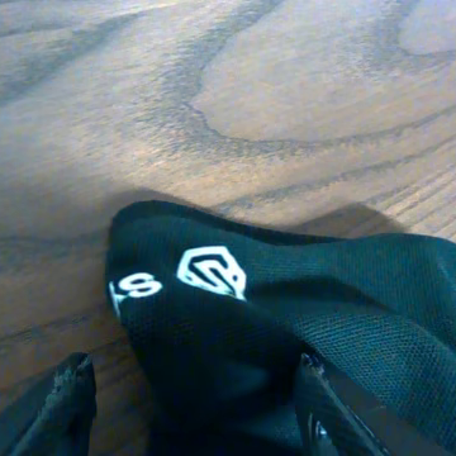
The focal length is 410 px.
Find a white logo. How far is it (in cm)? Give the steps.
Position in the image: (209, 270)
Opposite edges: (181, 260), (245, 276)
Apparent size = sqrt((245 - 181)^2 + (276 - 260)^2) = 66 px
True size: about 1.8 cm
Depth = focal length * true size / apparent size = 410 * 1.8 / 66 = 11.2 cm
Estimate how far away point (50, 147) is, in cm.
11.9
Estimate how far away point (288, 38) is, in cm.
16.1
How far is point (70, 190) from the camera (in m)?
0.117
